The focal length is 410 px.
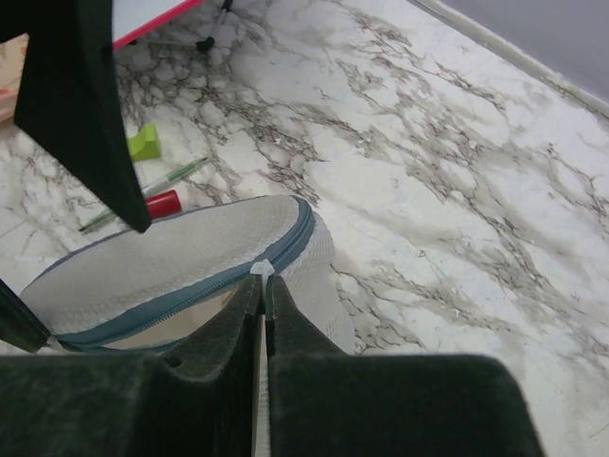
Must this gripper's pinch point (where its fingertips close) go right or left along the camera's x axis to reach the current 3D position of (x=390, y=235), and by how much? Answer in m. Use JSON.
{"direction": "right", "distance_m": 0.092}

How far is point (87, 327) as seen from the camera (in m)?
0.14

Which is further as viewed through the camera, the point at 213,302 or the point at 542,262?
the point at 542,262

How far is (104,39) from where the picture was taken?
145 millimetres

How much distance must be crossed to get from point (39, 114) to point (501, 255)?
0.36m

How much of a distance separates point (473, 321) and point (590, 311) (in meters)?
0.10

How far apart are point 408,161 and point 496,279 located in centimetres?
14.2

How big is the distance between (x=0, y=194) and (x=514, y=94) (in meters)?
0.56

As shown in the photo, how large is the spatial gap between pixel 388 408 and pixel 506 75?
0.56m

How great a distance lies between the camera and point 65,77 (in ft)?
0.48

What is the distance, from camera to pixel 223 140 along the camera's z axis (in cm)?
43.0

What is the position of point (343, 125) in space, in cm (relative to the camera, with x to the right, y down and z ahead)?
(4.2, -11.1, 44.9)

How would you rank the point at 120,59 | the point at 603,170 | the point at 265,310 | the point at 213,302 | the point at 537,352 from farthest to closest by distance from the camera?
the point at 120,59 → the point at 603,170 → the point at 537,352 → the point at 213,302 → the point at 265,310

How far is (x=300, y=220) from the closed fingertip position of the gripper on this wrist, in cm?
5.6

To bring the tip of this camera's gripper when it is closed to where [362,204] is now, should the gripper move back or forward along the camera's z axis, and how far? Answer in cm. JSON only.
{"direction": "forward", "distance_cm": 24.7}

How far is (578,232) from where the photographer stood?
391 millimetres

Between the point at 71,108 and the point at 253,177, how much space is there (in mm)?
255

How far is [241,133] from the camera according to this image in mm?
436

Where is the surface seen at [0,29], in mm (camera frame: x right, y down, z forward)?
(-103, -67, 133)

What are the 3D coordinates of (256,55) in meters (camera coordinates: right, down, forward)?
(-0.059, -0.212, 0.504)

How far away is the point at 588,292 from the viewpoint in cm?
35.9

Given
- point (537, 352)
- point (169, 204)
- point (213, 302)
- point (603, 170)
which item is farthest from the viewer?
point (603, 170)

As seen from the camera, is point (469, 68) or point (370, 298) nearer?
point (370, 298)

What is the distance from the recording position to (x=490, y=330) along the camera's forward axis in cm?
33.7

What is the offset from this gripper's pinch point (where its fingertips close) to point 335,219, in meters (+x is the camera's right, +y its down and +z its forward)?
(0.043, -0.028, 0.238)

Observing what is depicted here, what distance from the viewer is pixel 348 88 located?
480mm
